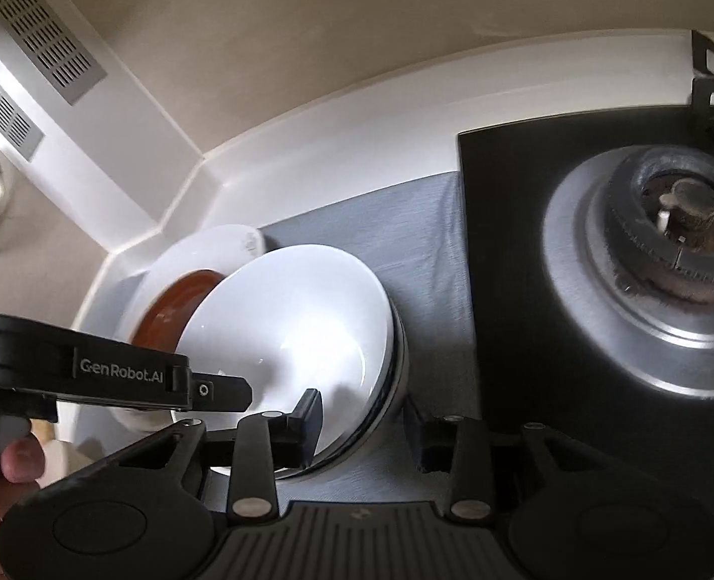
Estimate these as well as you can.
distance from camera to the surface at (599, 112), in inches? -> around 10.3in
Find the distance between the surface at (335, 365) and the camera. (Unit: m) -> around 0.180m
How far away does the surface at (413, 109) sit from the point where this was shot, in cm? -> around 39.2cm
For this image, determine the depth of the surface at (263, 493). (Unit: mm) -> around 59mm
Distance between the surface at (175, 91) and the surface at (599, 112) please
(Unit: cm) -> around 49.8cm
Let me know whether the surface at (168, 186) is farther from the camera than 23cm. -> yes
